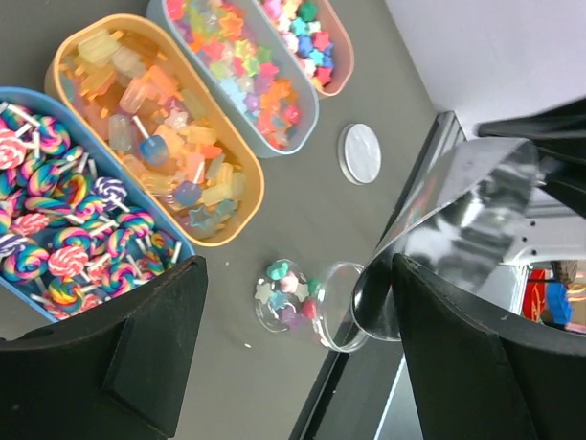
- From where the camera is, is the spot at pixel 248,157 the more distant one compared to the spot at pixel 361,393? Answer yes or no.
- no
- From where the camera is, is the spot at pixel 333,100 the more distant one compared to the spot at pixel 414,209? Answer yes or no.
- yes
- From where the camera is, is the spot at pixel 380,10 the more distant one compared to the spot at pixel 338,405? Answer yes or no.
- yes
